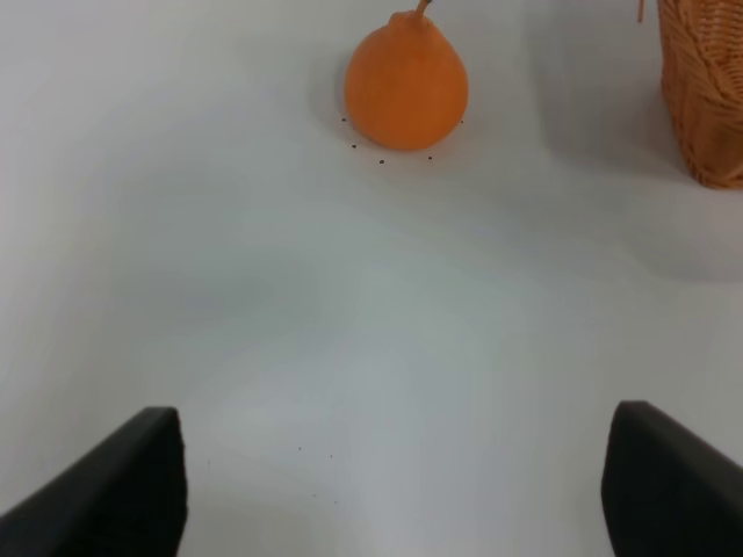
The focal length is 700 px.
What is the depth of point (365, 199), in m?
0.47
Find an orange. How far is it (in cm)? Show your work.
Location: (406, 84)
Edge pixels: (373, 32), (432, 145)
Apparent size = √((432 − 373)² + (145 − 32)²) = 127 px
True size ≈ 8.3 cm
Depth = focal length × true size / apparent size = 700 × 8.3 / 127 = 45.7 cm
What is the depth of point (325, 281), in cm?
43.4
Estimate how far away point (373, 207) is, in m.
0.47
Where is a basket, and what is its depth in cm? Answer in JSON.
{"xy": [704, 93], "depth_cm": 42.4}
